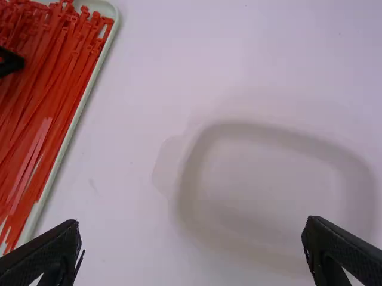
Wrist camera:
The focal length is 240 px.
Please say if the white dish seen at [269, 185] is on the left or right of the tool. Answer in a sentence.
Compared with the jaws, the white dish seen at [269, 185] is off to the right.
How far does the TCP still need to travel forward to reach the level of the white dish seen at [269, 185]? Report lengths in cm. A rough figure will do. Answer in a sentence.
To be level with the white dish seen at [269, 185], the gripper must still advance 14 centimetres.
